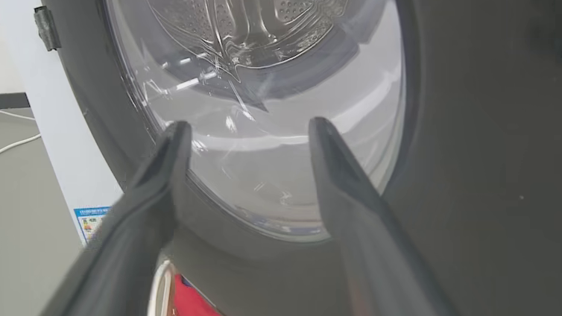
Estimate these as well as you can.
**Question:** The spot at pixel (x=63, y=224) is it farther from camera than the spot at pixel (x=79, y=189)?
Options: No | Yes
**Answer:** Yes

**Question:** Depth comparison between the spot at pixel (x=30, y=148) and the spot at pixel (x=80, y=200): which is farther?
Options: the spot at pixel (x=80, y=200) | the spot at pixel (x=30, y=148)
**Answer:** the spot at pixel (x=30, y=148)

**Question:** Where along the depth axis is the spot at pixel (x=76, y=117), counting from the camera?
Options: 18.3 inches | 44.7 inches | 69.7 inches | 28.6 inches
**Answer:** 18.3 inches

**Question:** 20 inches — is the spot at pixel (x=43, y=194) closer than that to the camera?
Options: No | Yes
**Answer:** No

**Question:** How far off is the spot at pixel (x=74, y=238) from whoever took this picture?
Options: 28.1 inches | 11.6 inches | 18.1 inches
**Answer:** 28.1 inches

